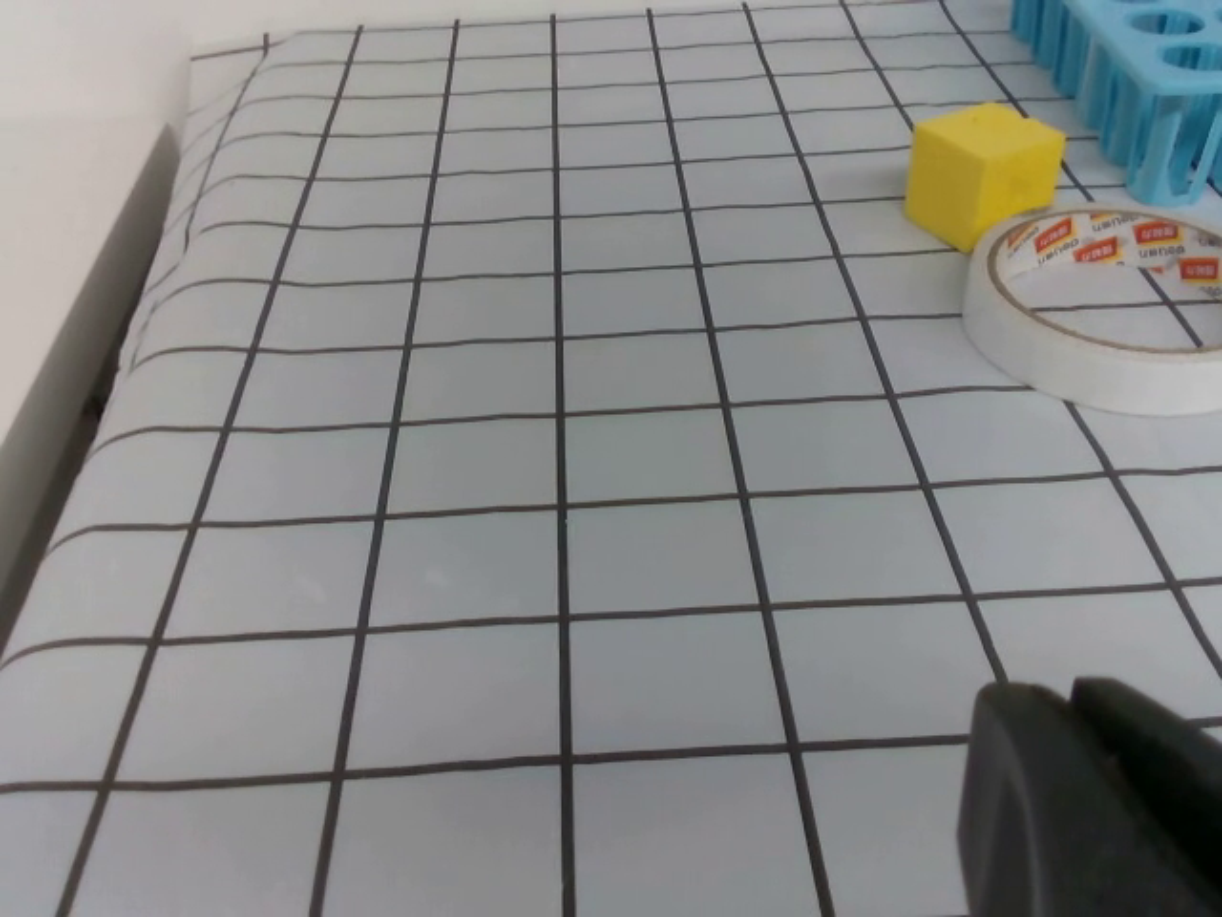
The small yellow foam cube at (986,161) is approximately 50 mm in width.
Looking through the camera, the small yellow foam cube at (986,161) is about 394 mm away.
